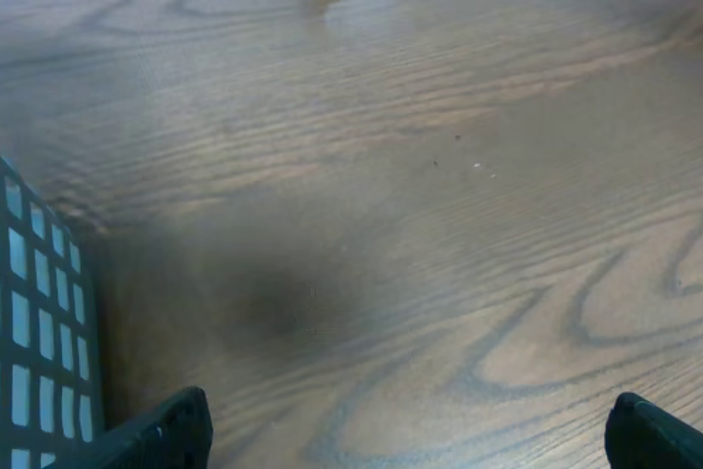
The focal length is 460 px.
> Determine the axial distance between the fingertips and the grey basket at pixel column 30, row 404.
Roughly 3.2 in ahead of the tips.
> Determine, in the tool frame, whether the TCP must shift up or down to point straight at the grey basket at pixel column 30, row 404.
Move down.
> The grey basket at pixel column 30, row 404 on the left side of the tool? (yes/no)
Yes
